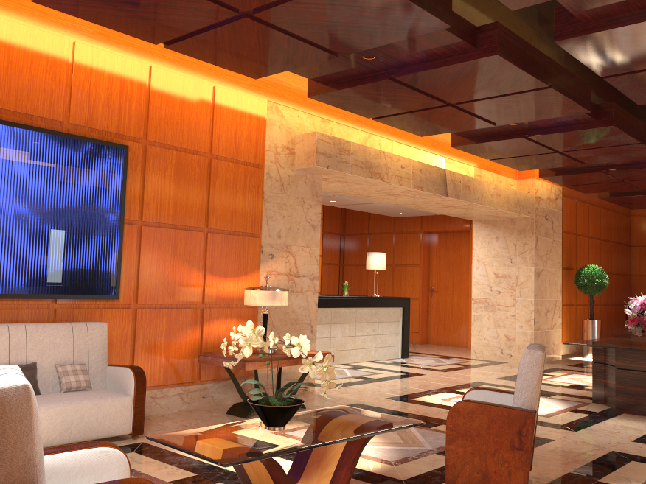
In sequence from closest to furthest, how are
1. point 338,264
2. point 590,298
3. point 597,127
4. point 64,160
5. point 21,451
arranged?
point 21,451 → point 64,160 → point 597,127 → point 590,298 → point 338,264

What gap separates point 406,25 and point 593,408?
5.19m

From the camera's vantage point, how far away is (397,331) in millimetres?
12289

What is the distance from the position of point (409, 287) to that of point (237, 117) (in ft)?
30.4

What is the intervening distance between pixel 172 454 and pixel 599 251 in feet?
44.0

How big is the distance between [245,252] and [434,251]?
29.9ft

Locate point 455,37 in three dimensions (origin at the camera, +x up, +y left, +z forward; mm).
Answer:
(1668, -1081, 5287)

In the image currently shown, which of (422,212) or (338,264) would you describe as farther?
(338,264)

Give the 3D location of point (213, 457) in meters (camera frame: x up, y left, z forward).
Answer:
(-1.03, 0.52, 3.14)

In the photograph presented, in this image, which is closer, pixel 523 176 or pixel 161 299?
pixel 161 299

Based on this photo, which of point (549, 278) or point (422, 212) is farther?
point (422, 212)

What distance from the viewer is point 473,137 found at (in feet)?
28.6

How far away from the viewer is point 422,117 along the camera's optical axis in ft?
24.4

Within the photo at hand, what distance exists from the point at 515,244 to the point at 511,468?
8.85m

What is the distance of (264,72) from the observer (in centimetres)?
605

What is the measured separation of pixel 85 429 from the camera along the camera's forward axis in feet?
16.7

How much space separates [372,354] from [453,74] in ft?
22.3

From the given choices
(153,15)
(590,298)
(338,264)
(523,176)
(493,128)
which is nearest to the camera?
(153,15)

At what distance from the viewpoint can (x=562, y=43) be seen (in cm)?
508

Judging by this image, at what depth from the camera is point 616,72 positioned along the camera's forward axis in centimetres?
569

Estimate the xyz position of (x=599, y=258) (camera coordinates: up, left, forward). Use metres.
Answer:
(-0.39, -6.71, 15.80)

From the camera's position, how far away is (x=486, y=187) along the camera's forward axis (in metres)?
10.9

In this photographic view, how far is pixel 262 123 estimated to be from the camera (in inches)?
298
